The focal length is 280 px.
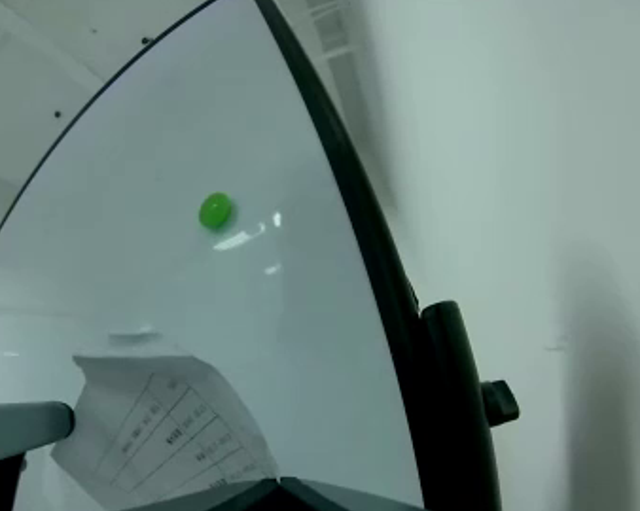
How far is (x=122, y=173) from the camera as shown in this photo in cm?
31.3

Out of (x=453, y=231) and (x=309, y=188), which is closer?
(x=309, y=188)

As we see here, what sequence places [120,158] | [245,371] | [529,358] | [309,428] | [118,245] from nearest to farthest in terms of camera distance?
[309,428]
[245,371]
[118,245]
[120,158]
[529,358]

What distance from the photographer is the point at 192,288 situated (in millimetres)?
211

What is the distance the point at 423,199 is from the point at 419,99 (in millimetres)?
518

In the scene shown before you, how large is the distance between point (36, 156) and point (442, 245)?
3476mm

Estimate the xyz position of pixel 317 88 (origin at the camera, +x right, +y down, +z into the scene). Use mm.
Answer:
(0, -142, 240)

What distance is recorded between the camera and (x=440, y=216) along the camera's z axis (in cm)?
140.5

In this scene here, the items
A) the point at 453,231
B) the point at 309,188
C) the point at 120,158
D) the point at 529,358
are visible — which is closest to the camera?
the point at 309,188

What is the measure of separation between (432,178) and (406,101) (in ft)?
1.34

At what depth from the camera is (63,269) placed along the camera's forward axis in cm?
30.7

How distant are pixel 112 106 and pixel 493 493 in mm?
637

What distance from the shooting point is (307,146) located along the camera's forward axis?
0.22 metres

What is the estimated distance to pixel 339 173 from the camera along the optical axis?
0.666ft

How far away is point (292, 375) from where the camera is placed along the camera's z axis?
0.16 meters

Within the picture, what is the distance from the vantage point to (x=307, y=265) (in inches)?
7.33

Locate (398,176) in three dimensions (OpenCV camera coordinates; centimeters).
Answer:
(50.8, -51.8, 191.9)

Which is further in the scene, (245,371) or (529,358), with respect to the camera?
(529,358)

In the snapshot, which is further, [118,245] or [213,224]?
[118,245]

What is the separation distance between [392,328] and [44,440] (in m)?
0.20

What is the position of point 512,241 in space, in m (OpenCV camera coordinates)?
(0.598, -0.071, 0.853)

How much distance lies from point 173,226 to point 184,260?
41 mm

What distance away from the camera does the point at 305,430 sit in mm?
146
